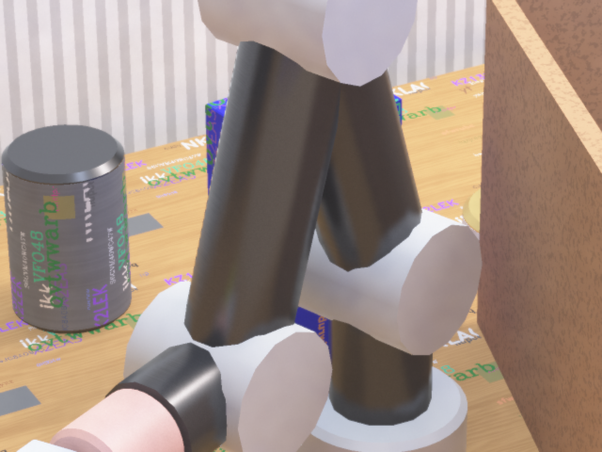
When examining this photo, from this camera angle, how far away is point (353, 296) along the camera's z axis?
1.293 metres

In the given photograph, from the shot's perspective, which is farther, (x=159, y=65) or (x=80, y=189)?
(x=159, y=65)

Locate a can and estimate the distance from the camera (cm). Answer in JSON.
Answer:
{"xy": [67, 228], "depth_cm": 145.6}

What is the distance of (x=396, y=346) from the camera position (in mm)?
1302

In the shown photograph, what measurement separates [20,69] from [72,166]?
243 millimetres

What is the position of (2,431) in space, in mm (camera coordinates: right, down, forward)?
(-171, 118, 1402)

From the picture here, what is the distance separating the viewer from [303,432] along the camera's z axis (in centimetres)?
128.2

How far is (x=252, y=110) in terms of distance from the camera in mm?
1199

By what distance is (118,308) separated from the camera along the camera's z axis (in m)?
1.501

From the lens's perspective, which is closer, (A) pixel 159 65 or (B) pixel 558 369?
(B) pixel 558 369

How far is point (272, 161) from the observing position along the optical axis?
120.4 cm

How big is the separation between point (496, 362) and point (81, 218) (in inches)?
10.30

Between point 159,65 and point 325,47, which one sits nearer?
point 325,47

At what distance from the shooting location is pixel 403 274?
4.177 feet

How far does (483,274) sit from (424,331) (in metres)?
0.177

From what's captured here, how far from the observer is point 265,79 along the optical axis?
1.190 meters

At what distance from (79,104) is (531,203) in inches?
18.54

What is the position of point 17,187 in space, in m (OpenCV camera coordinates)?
(-0.168, -0.023, 1.454)
